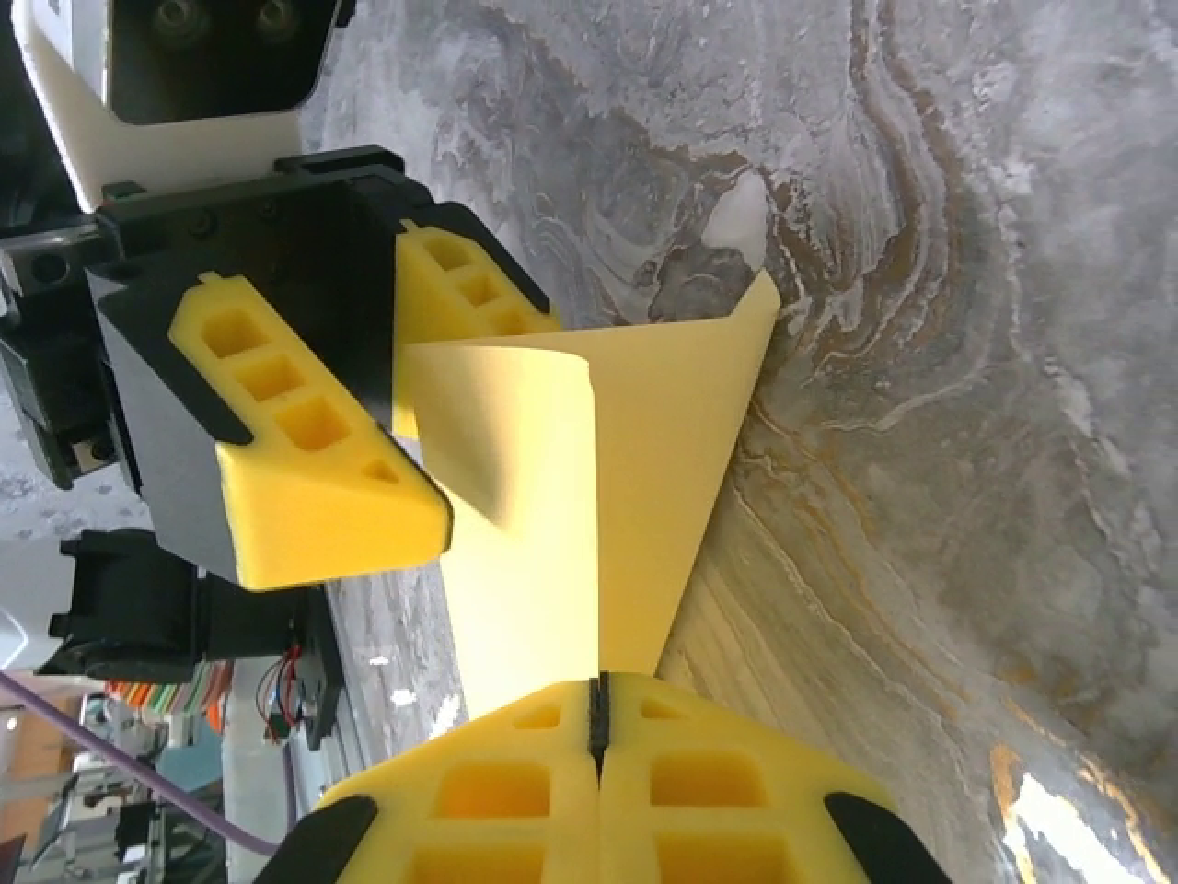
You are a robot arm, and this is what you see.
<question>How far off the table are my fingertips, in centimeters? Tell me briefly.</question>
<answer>The fingertips are 5.0cm off the table.</answer>
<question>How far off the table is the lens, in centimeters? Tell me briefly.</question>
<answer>The lens's height over the table is 10.3cm.</answer>
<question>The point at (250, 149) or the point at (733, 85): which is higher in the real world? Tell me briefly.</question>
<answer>The one that's higher is the point at (250, 149).</answer>
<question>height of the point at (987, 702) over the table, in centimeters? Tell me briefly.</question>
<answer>Relative to the table, the height of the point at (987, 702) is 0.0cm.</answer>
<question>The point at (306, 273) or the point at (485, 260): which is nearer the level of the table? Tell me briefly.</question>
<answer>Of the point at (306, 273) and the point at (485, 260), the point at (485, 260) is lower.</answer>
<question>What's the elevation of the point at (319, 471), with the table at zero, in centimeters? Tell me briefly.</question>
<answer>Measured up from the table, the point at (319, 471) is at 7.7cm.</answer>
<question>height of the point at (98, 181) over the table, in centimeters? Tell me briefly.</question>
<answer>Relative to the table, the height of the point at (98, 181) is 11.4cm.</answer>
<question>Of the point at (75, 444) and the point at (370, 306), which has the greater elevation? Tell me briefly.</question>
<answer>The one that's higher is the point at (75, 444).</answer>
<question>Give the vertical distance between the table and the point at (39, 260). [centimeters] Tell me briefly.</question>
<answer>The point at (39, 260) is 12.3cm above the table.</answer>
